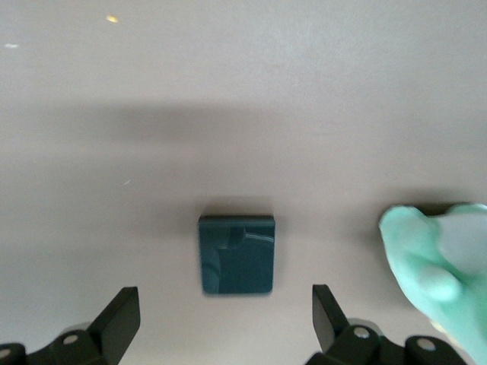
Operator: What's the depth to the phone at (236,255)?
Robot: The camera is 277mm from the phone at (236,255).
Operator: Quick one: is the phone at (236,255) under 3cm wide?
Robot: no
